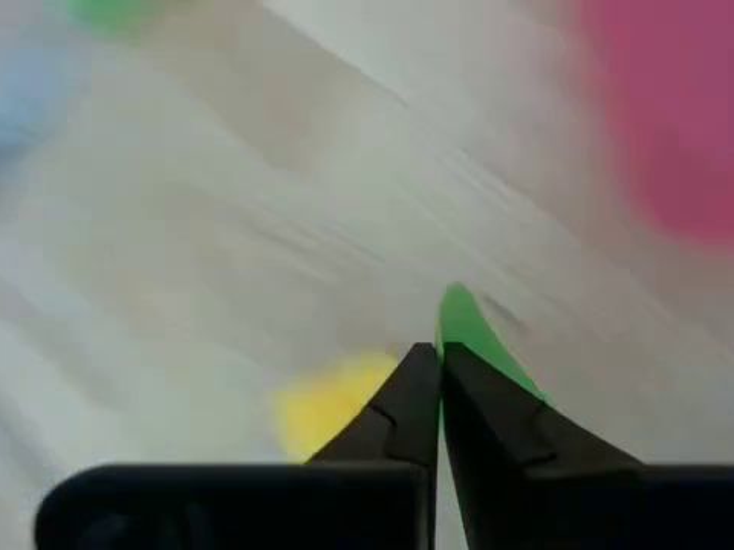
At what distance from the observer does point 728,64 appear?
140 millimetres

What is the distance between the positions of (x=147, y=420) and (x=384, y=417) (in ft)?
0.680

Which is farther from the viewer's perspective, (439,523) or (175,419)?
(175,419)

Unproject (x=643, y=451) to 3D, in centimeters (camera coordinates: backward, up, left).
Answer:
(-15.5, -5.8, -9.0)

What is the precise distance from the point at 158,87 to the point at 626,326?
0.216 meters

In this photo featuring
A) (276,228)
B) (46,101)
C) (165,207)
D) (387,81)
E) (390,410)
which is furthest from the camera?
(46,101)

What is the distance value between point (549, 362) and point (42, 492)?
0.904ft

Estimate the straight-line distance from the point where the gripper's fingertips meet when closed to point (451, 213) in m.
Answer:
0.080

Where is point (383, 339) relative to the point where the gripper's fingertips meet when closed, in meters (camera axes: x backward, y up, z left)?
(-0.081, -0.006, 0.009)

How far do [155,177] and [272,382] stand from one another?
108 mm

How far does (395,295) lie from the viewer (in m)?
0.186

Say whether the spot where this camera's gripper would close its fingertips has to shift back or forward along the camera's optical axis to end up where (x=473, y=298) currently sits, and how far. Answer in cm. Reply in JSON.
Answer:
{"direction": "forward", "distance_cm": 6.6}

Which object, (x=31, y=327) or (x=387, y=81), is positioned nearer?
(x=387, y=81)

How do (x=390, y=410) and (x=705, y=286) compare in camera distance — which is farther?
(x=705, y=286)

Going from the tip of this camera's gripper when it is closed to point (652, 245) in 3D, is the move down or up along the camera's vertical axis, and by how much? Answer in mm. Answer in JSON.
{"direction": "up", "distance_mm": 28}

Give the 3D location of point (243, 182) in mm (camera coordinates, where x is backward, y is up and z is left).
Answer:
(-210, 39, 52)

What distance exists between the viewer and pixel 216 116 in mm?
214

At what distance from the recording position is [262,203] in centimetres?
20.7

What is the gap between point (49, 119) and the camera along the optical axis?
0.254m

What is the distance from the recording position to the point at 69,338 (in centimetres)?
25.7

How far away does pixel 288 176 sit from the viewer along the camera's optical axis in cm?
20.2

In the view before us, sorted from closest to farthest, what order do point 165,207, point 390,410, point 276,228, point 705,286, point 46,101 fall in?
point 390,410 → point 705,286 → point 276,228 → point 165,207 → point 46,101

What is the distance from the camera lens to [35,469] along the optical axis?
0.273m

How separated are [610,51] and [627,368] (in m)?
0.102

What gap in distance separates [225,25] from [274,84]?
0.036 meters

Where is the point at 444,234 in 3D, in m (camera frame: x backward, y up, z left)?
(-0.178, 0.015, -0.028)

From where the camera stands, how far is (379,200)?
187mm
